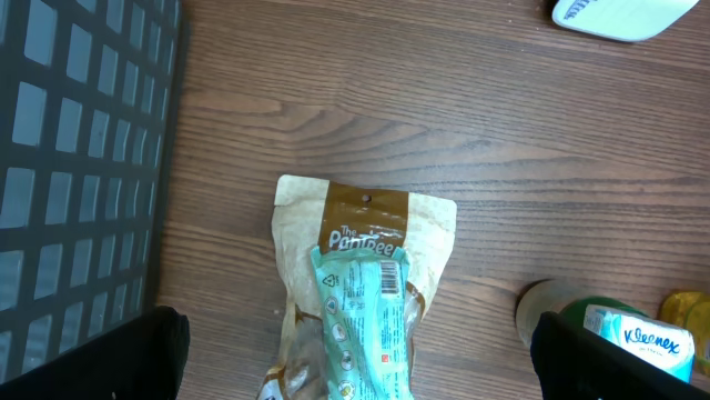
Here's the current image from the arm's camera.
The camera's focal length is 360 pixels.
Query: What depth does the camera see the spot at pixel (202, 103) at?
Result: Its depth is about 0.318 metres.
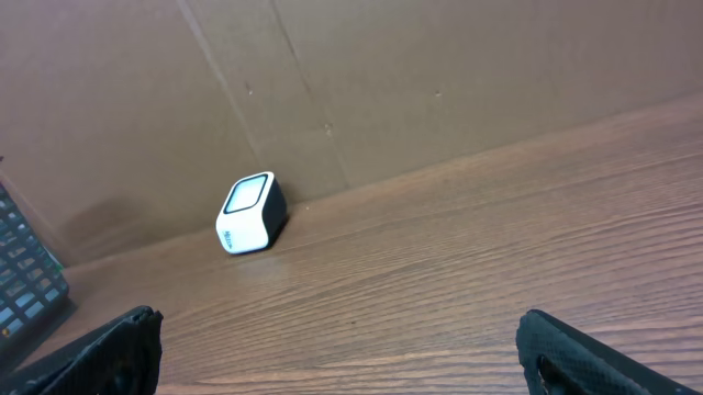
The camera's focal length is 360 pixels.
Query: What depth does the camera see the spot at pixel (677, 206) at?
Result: Its depth is about 0.335 metres.
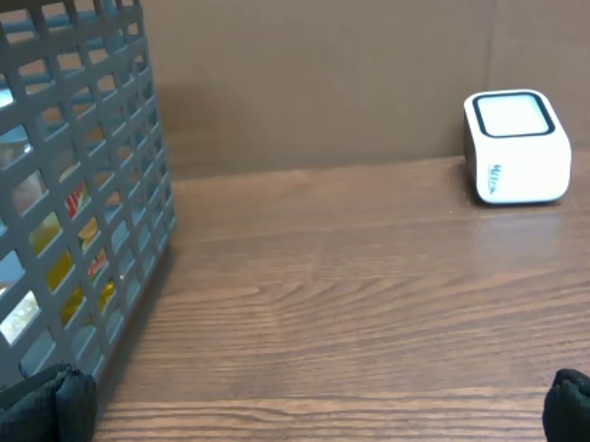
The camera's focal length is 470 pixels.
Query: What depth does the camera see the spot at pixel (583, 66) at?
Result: Its depth is about 0.538 metres.
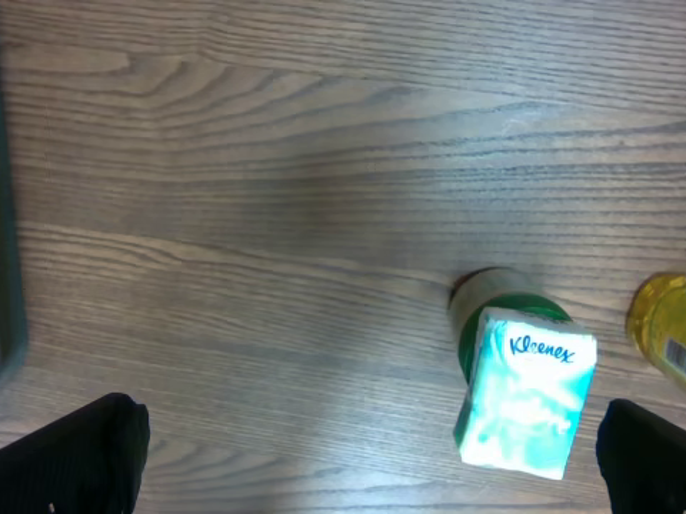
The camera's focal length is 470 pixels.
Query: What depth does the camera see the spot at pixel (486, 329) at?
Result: Its depth is about 0.213 metres.
